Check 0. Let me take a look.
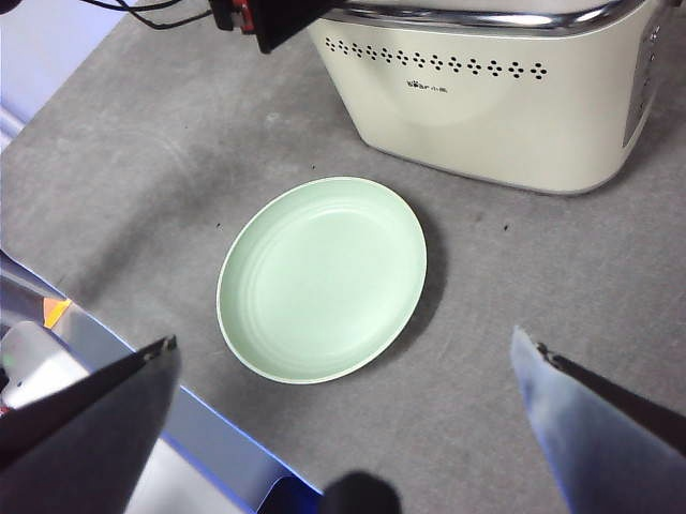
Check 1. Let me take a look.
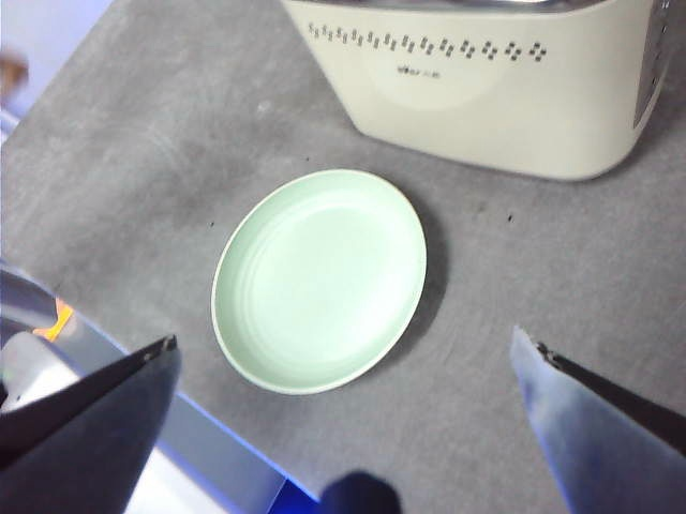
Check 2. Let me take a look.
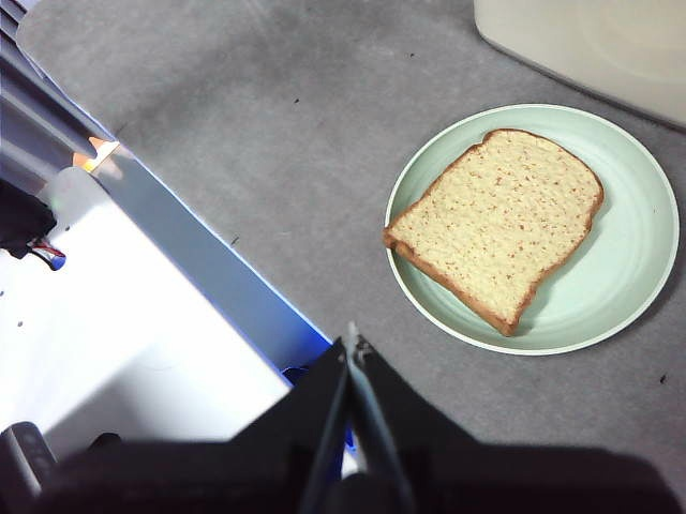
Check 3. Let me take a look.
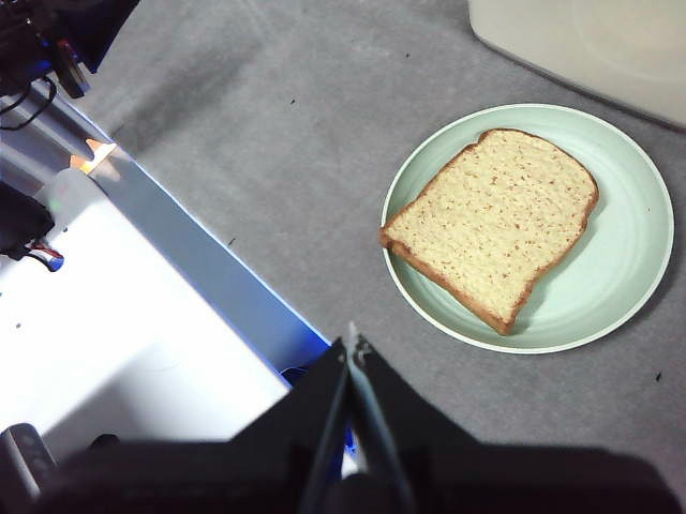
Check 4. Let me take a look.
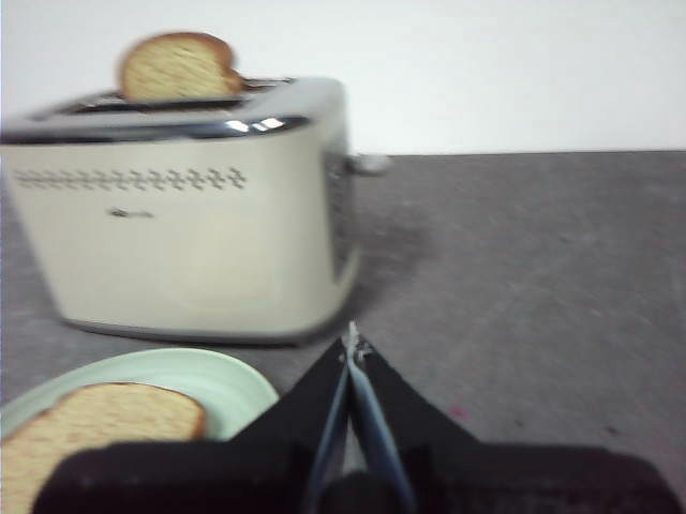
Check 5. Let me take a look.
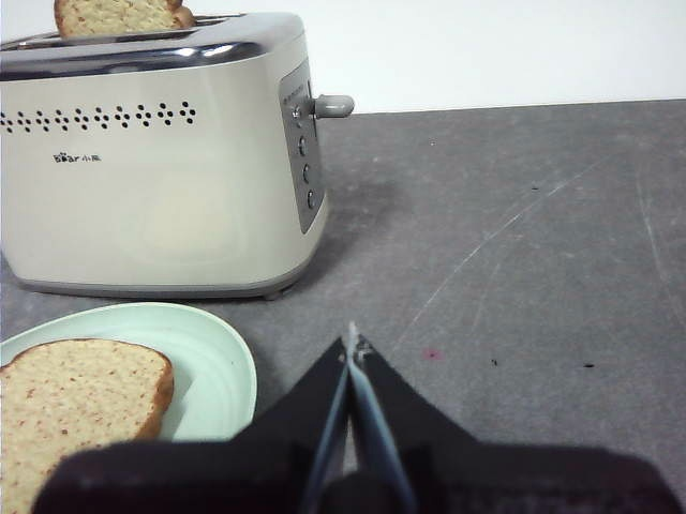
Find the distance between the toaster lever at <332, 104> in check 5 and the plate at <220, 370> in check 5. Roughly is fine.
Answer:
I get 0.20 metres.
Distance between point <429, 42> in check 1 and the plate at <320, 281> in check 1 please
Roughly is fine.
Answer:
Roughly 0.21 metres in a straight line.
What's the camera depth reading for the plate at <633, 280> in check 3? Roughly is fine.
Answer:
Looks like 0.33 metres.
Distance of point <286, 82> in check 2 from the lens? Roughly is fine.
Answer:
Approximately 0.50 metres.
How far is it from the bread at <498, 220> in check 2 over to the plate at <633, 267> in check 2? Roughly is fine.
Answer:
Estimated: 0.09 metres.
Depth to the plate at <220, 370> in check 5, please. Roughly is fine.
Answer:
0.30 metres or so.
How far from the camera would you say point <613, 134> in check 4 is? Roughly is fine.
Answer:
Around 0.71 metres.
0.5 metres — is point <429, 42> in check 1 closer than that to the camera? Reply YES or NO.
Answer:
YES
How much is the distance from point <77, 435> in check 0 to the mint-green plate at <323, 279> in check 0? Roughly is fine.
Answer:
Around 0.36 metres.
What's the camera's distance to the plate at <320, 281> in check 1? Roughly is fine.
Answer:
About 0.42 metres.
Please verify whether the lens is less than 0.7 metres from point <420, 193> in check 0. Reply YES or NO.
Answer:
YES
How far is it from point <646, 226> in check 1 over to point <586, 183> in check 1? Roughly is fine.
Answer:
It's about 0.05 metres.
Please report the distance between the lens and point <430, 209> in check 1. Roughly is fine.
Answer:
0.41 metres.
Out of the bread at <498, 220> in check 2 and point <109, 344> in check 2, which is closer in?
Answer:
Should be the bread at <498, 220> in check 2.
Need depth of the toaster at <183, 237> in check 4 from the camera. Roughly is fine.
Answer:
It's about 0.33 metres away.
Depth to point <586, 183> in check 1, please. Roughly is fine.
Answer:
The camera is 0.37 metres from point <586, 183> in check 1.
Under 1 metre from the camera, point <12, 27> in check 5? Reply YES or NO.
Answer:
YES
